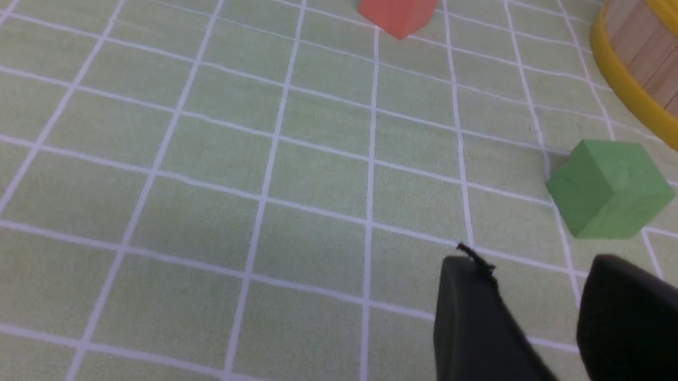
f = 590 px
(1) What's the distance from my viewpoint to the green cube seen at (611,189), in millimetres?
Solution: around 268mm
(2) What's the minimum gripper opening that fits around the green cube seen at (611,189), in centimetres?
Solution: around 5.0cm
